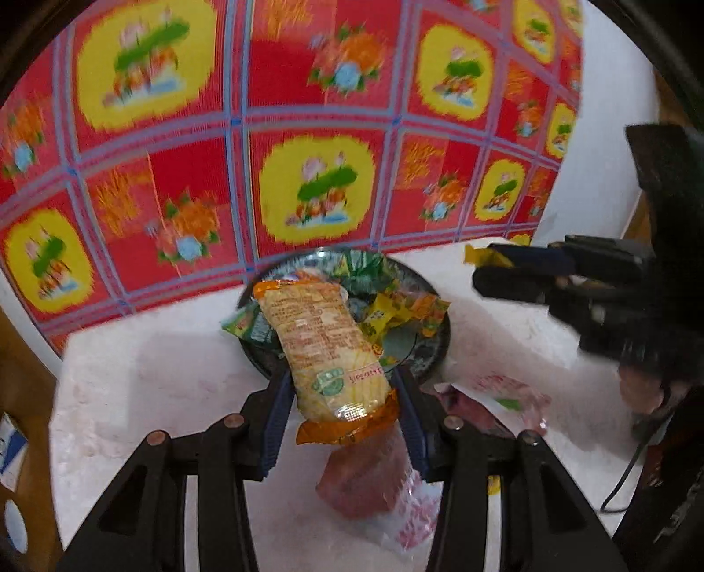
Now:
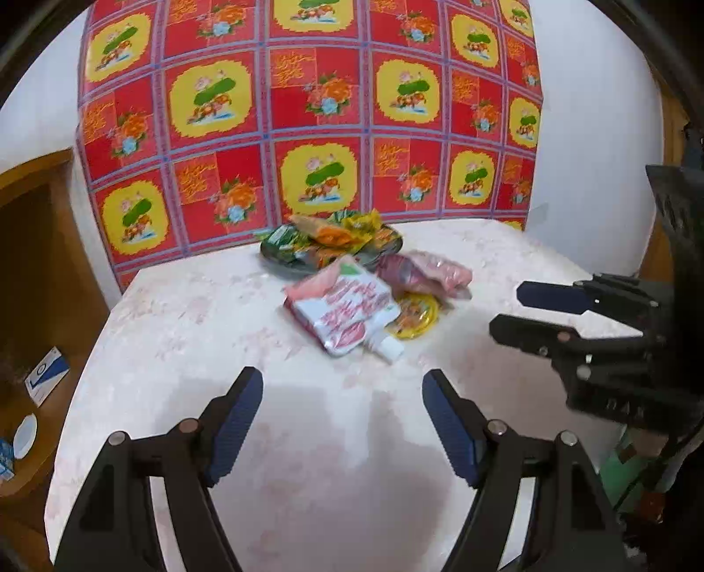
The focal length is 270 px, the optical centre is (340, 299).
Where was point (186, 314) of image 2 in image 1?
hidden
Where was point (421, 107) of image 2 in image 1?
[468, 98]
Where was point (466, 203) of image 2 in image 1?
[487, 219]
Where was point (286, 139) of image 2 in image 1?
[271, 127]
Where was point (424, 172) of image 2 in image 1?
[455, 183]
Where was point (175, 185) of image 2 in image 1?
[91, 212]
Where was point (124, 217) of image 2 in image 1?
[33, 264]
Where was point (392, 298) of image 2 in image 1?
hidden
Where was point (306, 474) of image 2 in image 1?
out of view
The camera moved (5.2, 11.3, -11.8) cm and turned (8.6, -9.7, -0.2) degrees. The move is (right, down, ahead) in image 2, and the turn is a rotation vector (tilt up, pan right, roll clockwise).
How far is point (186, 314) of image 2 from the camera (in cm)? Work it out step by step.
In image 1: hidden, so can't triangulate
Depth ≈ 23.6 cm
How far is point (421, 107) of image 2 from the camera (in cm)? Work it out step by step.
In image 1: (468, 98)
Lens distortion: too large to triangulate
Depth ≈ 33.4 cm
